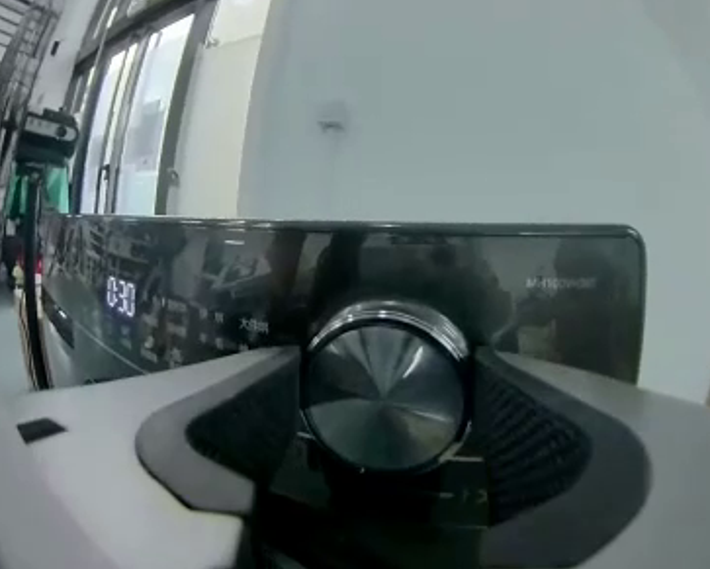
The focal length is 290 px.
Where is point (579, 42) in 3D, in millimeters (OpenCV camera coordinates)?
(716, -741, 558)

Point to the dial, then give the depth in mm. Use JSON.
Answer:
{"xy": [386, 386], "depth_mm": 100}

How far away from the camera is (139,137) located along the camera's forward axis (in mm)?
1795

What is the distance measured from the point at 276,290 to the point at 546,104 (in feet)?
3.158

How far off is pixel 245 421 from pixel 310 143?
1031 millimetres

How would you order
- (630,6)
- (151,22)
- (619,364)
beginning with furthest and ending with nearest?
1. (151,22)
2. (630,6)
3. (619,364)

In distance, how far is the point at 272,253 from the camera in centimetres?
11.9

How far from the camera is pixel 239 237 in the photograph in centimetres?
12.3

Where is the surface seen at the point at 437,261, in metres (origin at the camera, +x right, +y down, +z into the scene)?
(0.029, -0.008, 0.102)

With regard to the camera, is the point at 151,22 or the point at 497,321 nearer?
the point at 497,321

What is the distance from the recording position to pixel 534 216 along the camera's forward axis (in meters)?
0.738

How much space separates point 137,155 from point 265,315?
2.493m

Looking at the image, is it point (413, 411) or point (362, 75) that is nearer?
point (413, 411)

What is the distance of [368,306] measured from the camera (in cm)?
10.5

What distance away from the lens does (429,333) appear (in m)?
0.095

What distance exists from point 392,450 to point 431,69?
1.017 metres

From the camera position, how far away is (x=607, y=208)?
2.144 feet

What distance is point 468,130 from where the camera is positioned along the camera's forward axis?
2.487ft
